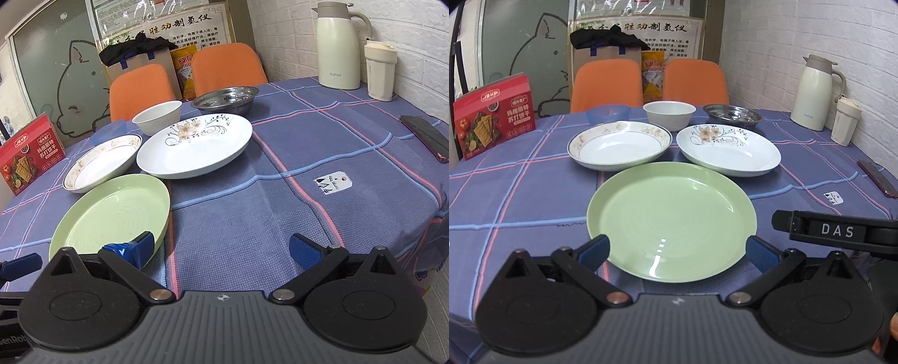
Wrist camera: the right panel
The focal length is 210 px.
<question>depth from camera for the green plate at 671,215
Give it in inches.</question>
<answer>9.1</answer>
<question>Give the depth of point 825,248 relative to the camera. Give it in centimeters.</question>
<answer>19.6</answer>
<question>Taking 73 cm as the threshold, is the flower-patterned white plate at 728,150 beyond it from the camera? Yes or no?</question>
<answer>no</answer>
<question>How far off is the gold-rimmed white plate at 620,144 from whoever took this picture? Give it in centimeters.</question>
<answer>36.3</answer>
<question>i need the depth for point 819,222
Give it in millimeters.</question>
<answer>112</answer>
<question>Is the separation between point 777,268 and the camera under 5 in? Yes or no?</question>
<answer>yes</answer>
